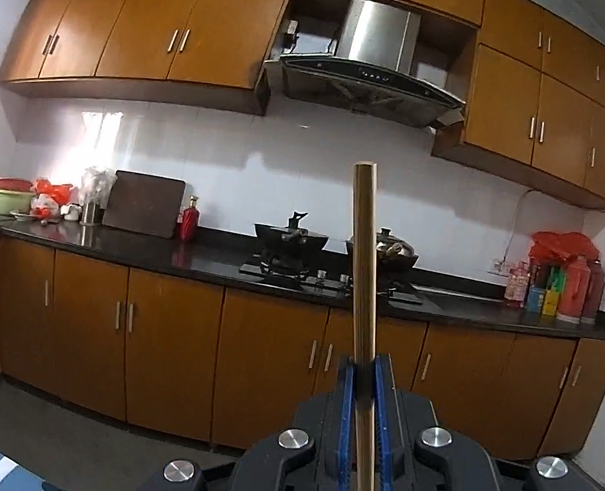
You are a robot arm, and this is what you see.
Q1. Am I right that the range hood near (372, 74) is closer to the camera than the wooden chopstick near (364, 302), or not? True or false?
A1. False.

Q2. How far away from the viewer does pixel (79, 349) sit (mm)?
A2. Around 1285 mm.

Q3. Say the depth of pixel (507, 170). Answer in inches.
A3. Around 65.7 in.

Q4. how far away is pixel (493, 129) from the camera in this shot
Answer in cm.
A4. Around 144.9 cm.

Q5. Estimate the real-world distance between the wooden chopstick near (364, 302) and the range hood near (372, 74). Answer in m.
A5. Around 1.446 m.

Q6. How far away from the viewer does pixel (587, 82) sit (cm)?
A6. Around 142.2 cm.

